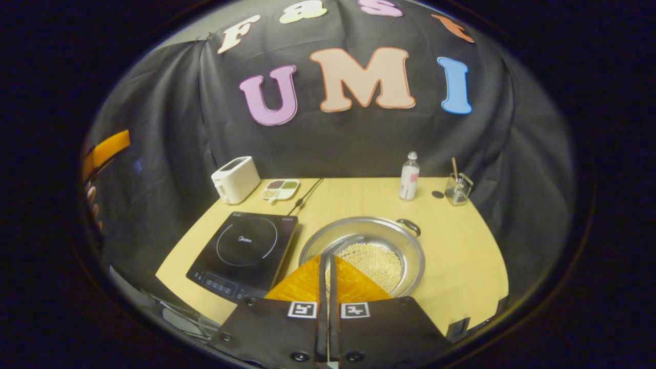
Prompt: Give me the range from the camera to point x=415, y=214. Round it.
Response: 50 cm

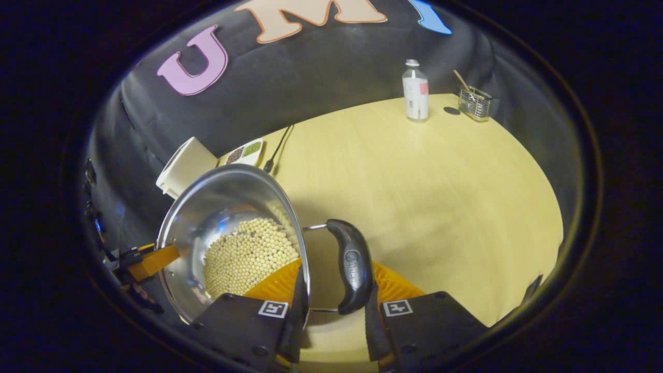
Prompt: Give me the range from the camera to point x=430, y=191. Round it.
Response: 25 cm

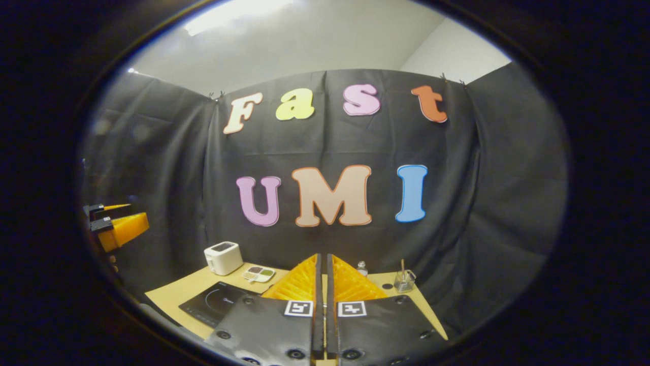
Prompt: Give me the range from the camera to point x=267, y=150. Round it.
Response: 80 cm

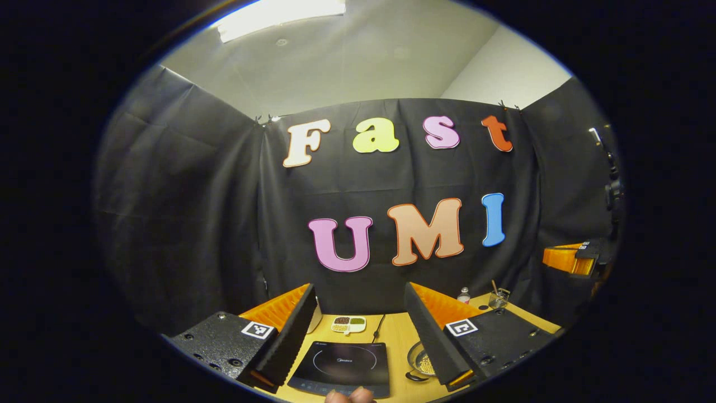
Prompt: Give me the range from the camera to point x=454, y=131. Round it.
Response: 73 cm

